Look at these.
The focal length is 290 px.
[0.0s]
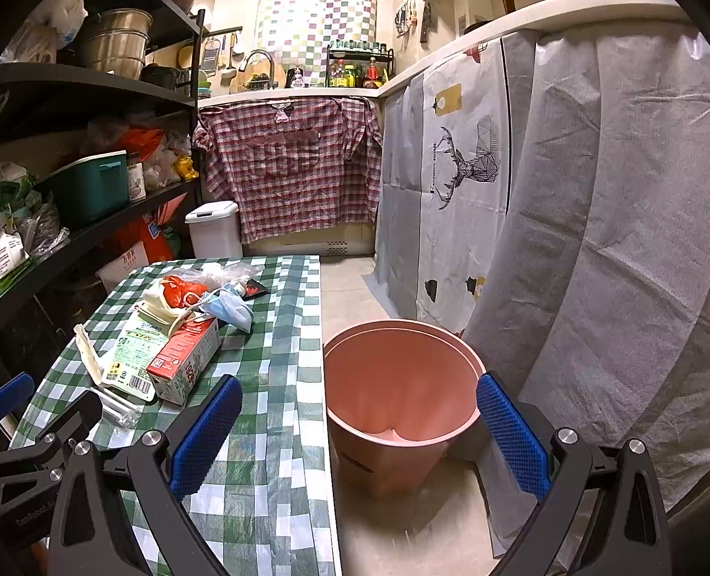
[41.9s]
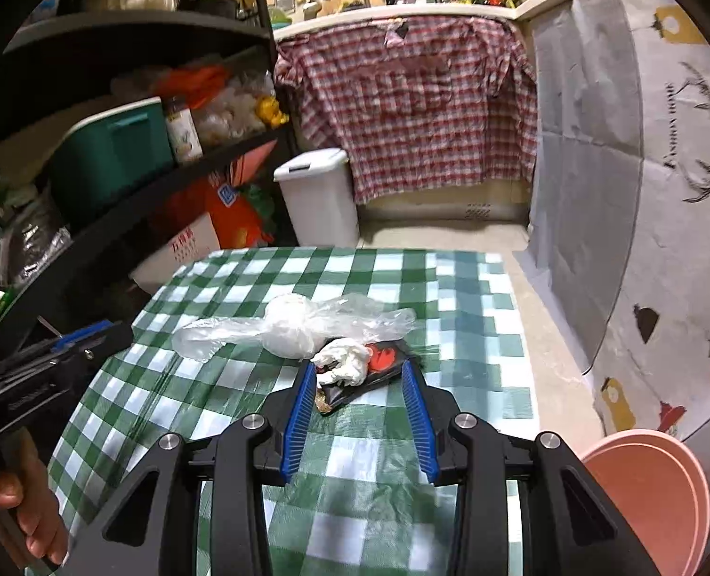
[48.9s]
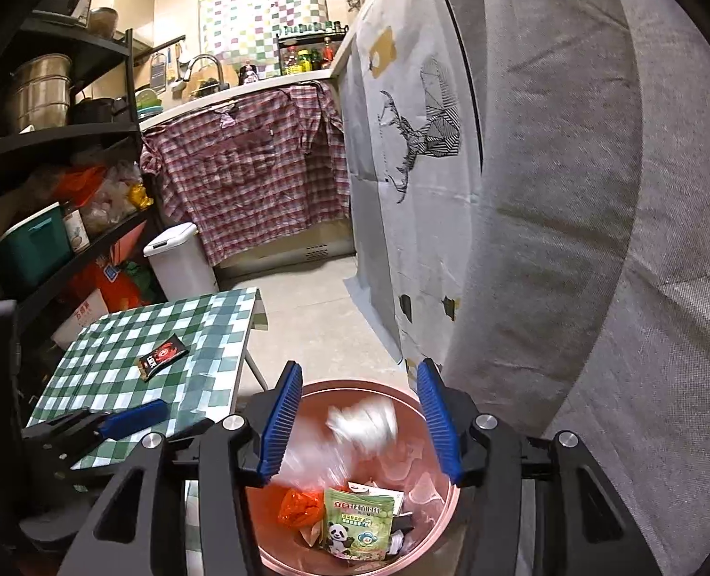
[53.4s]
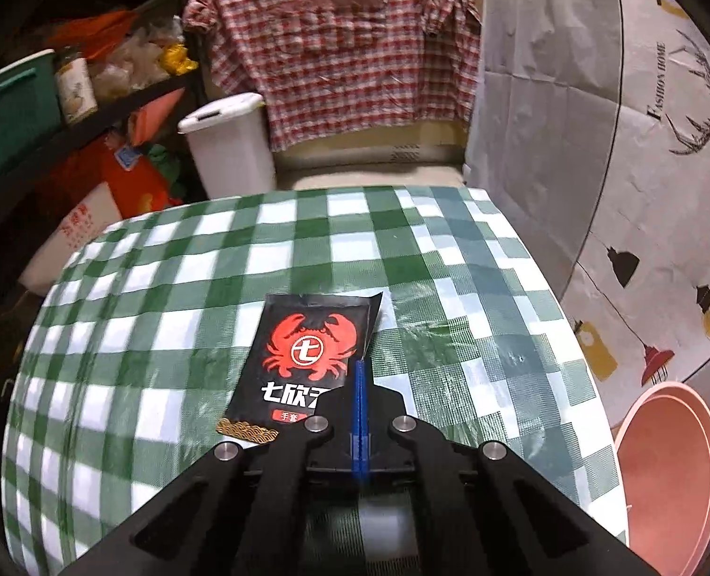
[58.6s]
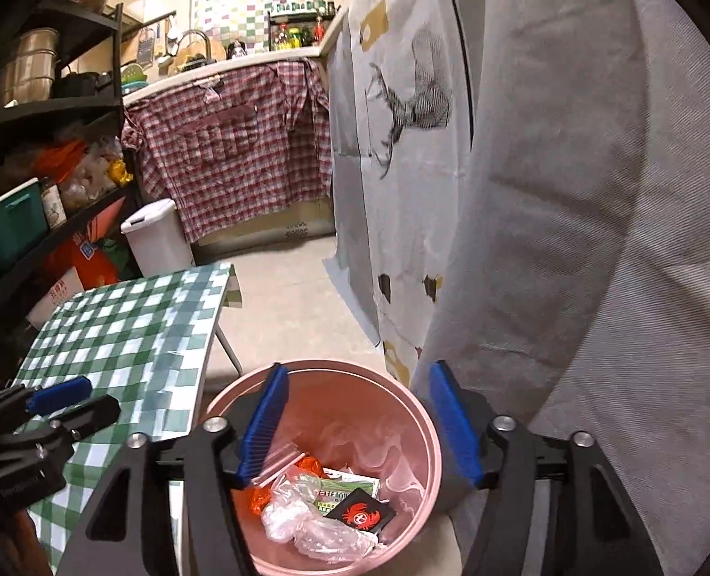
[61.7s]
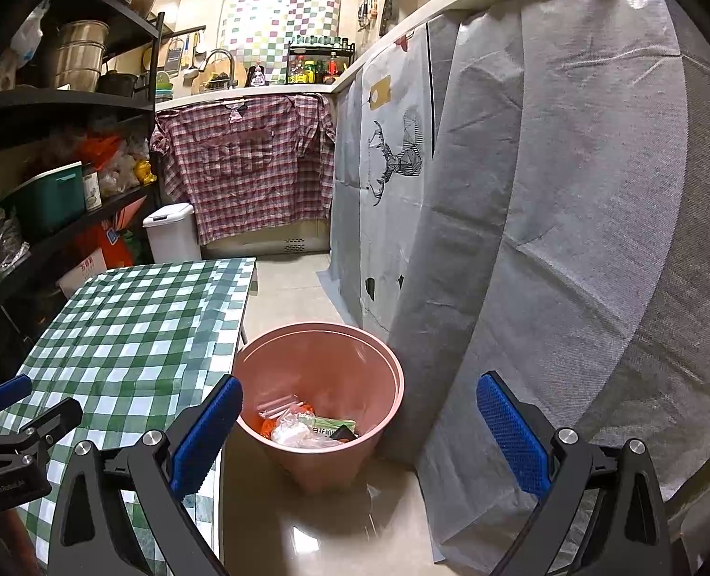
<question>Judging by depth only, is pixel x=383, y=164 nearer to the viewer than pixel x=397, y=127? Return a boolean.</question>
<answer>false</answer>
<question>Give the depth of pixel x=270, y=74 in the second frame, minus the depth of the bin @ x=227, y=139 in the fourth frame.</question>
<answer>16 centimetres</answer>
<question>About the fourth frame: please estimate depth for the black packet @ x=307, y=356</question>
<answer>14 centimetres</answer>
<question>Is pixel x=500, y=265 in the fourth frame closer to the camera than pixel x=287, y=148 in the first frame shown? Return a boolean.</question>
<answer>true</answer>
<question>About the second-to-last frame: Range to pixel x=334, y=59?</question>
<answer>61 centimetres</answer>
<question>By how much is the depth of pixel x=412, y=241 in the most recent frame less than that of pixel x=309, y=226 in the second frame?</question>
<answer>37 centimetres</answer>
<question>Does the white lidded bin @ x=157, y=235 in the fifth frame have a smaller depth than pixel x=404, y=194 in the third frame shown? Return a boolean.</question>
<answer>false</answer>
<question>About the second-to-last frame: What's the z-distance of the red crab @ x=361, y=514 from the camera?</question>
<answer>28 centimetres</answer>
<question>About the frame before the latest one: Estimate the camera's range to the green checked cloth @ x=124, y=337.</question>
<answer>33 centimetres</answer>
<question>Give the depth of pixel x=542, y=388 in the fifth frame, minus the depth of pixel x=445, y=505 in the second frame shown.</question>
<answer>5 centimetres</answer>
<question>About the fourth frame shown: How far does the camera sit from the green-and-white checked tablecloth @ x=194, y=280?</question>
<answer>19 centimetres</answer>
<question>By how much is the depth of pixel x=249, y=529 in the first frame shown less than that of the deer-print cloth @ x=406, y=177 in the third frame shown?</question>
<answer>24 centimetres</answer>
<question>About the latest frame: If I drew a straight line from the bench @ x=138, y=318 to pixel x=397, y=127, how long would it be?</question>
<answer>58 centimetres</answer>
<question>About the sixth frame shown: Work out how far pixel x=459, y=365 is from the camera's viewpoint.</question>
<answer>37 centimetres</answer>
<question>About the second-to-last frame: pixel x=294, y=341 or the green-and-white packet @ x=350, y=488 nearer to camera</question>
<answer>the green-and-white packet @ x=350, y=488</answer>
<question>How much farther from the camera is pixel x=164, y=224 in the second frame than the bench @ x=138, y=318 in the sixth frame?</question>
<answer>10 centimetres</answer>
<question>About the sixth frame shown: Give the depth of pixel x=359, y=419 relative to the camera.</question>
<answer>52 centimetres</answer>
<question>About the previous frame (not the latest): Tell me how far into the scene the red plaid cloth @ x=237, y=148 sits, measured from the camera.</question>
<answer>94 centimetres</answer>
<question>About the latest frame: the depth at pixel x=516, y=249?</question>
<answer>26 centimetres</answer>
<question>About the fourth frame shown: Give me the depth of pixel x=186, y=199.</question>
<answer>72 centimetres</answer>
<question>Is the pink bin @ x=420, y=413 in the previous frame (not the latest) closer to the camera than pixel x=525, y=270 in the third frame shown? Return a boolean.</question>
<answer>false</answer>
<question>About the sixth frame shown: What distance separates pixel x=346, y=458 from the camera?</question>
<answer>31 centimetres</answer>
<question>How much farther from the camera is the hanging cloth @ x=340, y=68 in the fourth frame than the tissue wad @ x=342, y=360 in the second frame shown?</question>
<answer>45 centimetres</answer>
